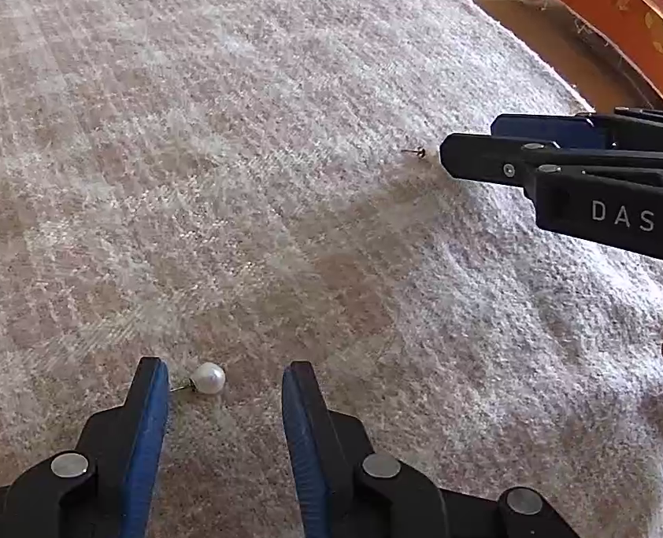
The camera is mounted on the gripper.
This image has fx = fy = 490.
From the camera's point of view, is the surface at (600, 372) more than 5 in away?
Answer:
Yep.
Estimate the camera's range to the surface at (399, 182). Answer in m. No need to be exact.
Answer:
About 0.20 m.
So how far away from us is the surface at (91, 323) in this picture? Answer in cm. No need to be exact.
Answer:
About 13 cm.
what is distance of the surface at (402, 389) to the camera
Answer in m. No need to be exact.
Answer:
About 0.15 m.
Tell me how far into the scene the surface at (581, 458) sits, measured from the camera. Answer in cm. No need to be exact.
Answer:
About 16 cm.
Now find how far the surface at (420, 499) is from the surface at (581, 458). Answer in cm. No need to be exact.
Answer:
About 13 cm.
